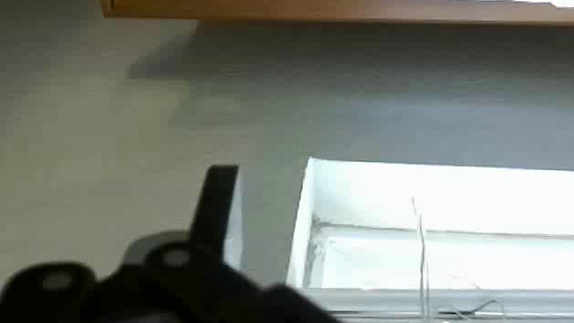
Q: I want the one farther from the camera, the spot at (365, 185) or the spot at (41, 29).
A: spot at (41, 29)
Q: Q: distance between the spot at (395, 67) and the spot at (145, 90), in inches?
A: 10.5
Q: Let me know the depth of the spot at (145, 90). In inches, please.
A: 27.8
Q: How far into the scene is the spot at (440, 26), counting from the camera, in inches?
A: 29.4
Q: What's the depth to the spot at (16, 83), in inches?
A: 28.8
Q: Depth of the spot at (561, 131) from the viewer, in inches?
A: 24.4
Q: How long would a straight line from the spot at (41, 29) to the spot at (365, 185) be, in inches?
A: 17.8
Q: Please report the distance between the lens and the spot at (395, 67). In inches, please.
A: 27.7
